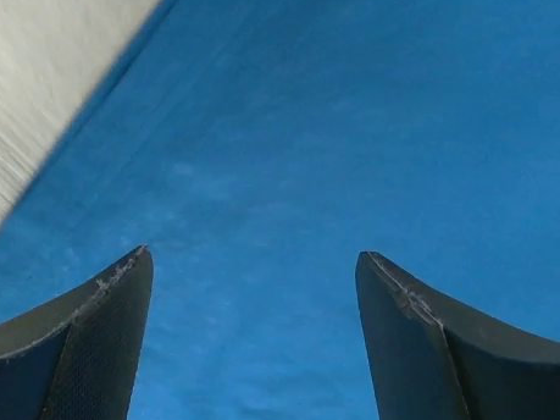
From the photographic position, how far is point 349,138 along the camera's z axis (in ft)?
0.733

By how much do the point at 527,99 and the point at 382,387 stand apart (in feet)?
0.555

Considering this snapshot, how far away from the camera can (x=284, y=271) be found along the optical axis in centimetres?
25.8

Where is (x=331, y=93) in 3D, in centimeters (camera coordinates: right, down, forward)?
(2.3, -5.1, 21.1)

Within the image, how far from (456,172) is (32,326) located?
0.209 metres

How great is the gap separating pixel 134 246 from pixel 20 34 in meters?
0.106

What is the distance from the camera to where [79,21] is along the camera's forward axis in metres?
0.182

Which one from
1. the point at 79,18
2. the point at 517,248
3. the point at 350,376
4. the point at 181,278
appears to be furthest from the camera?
the point at 350,376

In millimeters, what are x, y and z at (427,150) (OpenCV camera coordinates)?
(71, -29, 233)

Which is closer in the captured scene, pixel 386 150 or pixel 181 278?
pixel 386 150

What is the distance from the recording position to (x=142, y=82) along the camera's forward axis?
19.8 centimetres

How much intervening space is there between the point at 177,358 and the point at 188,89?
15.9 cm

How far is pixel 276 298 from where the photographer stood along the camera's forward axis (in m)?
0.266

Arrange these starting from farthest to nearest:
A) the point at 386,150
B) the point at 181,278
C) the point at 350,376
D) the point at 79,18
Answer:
the point at 350,376
the point at 181,278
the point at 386,150
the point at 79,18

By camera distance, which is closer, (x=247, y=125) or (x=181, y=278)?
(x=247, y=125)

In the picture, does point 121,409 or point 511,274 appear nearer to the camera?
point 121,409

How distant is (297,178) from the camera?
0.230 metres

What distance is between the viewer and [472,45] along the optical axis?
0.209m

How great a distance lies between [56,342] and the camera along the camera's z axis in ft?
0.260

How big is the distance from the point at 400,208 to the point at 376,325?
130 millimetres

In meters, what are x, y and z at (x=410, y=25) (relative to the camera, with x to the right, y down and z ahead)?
(0.055, -0.078, 0.201)

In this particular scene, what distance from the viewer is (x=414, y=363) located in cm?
9.7
